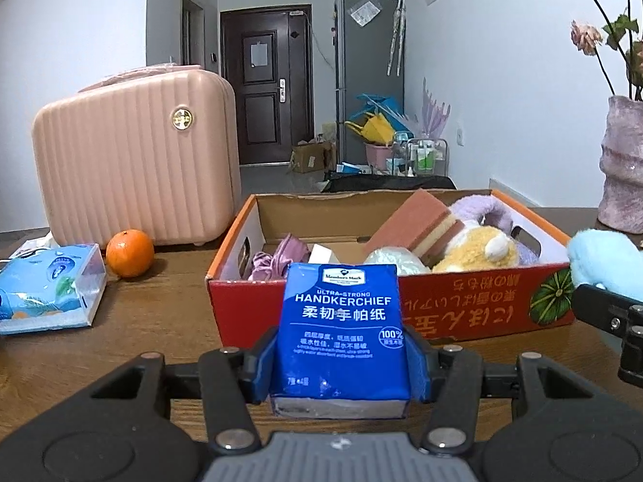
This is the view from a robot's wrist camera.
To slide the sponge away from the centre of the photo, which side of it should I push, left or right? left
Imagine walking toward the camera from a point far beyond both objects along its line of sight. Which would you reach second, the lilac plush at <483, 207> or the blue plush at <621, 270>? the blue plush
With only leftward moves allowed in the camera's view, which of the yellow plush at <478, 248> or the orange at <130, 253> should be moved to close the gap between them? the yellow plush
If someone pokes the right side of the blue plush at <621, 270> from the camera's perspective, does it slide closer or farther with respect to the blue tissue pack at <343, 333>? closer
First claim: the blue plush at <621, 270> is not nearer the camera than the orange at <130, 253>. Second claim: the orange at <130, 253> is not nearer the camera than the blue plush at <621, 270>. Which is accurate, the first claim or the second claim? the second claim
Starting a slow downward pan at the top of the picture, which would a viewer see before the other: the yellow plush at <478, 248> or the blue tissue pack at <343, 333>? the yellow plush
